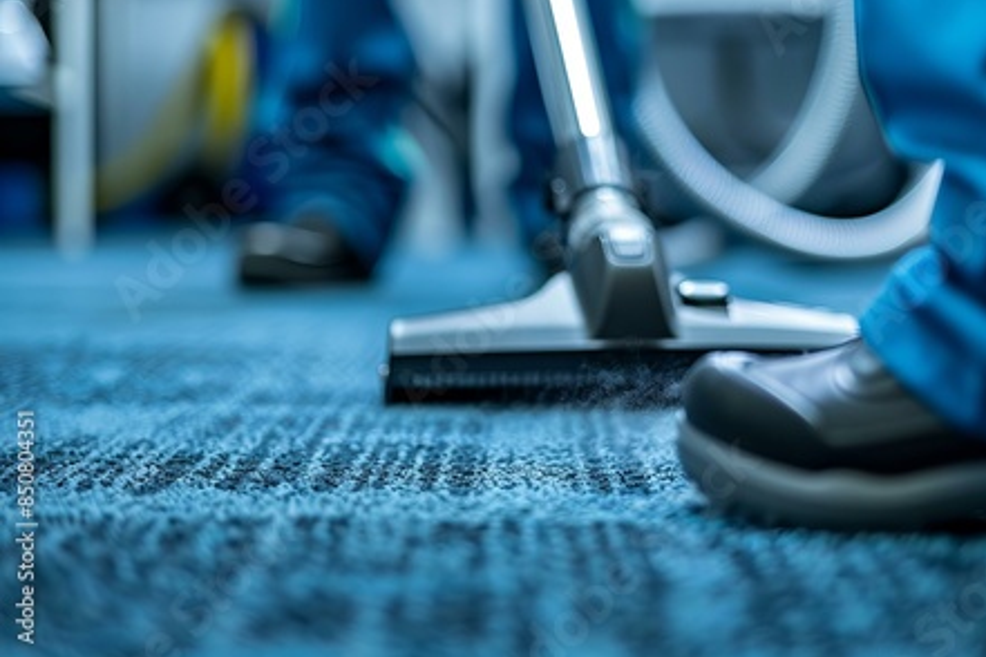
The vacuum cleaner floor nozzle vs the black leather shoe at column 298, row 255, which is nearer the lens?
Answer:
vacuum cleaner floor nozzle
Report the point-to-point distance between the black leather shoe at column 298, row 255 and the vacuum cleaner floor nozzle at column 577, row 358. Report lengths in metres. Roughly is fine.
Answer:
0.7
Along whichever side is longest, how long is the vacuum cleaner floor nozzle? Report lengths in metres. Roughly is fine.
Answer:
0.3
